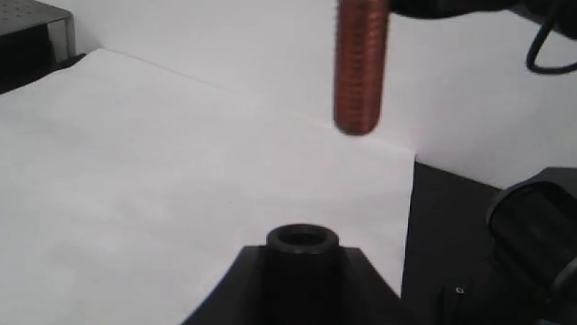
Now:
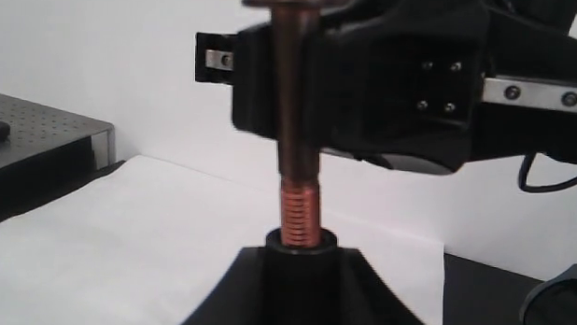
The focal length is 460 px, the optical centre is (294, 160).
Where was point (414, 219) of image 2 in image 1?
[388, 126]
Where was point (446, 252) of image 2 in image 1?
[417, 161]
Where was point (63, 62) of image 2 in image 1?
out of view
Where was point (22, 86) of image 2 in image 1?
out of view
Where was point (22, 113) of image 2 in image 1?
out of view
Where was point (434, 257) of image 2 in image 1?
[404, 166]
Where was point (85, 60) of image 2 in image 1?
out of view
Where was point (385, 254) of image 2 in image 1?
[357, 160]
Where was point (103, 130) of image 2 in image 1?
[60, 18]
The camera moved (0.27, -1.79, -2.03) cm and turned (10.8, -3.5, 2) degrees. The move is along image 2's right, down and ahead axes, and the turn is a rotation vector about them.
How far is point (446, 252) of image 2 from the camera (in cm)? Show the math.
Match in image 1: (417, 161)
Lens distortion: small
Corrected for the turn = (417, 161) rotated by (-10.8, 3.5, -2) degrees = (452, 245)
Parallax in y = 245 − 252 = -7 px, too small to triangulate
Estimated depth ≈ 77.3 cm
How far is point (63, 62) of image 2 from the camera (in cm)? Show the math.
Match in image 1: out of view, so can't triangulate
Estimated depth ≈ 84.7 cm
